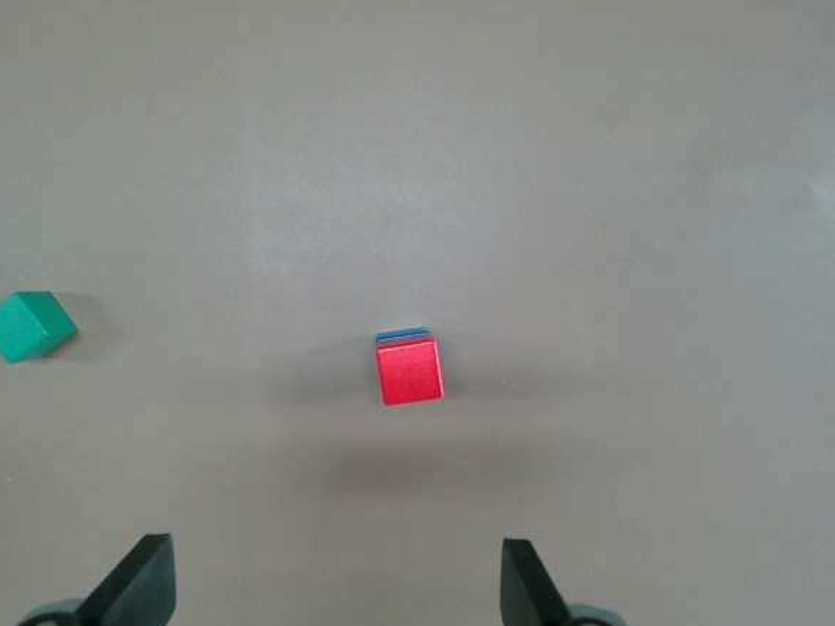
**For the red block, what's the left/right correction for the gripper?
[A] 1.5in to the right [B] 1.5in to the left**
A

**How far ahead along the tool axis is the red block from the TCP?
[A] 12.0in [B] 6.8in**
A

